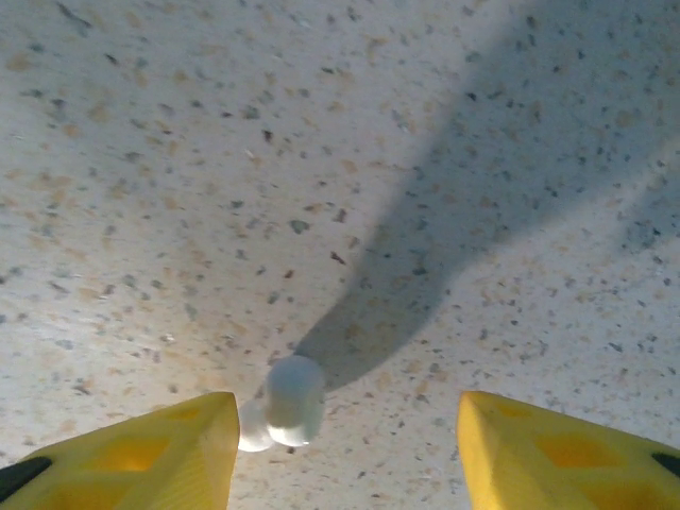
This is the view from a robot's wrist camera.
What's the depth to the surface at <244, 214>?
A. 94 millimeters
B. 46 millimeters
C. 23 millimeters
A
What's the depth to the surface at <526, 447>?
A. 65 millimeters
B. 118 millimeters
A
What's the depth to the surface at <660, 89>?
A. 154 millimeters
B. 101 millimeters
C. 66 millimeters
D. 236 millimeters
B
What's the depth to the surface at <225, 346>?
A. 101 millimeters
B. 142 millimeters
A
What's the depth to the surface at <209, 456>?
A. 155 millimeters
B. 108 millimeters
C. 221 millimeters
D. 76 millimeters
D
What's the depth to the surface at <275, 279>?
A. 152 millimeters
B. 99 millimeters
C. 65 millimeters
B
